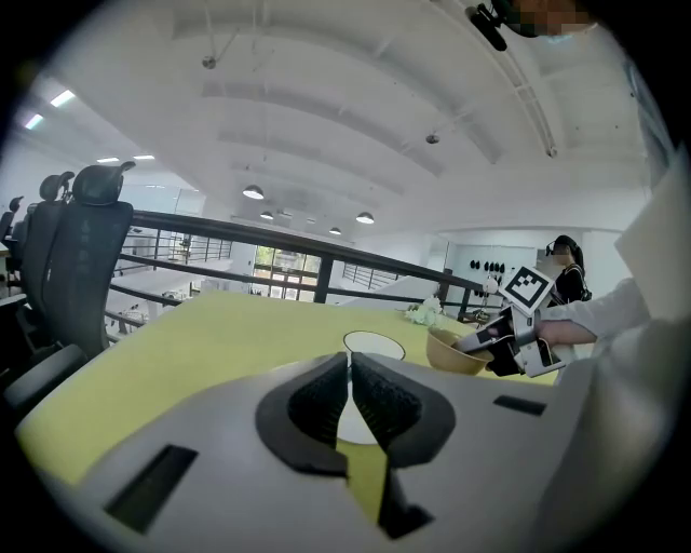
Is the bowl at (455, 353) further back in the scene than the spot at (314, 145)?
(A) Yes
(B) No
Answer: (B)
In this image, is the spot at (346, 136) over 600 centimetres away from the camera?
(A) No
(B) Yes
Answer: (A)
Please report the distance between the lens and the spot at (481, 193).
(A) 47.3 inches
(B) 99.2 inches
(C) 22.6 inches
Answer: (B)
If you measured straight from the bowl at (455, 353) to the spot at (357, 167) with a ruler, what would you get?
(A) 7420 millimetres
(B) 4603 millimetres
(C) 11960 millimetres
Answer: (B)
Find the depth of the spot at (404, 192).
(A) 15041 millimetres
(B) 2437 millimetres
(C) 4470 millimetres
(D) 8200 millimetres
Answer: (C)
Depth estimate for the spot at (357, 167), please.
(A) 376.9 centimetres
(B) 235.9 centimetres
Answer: (A)
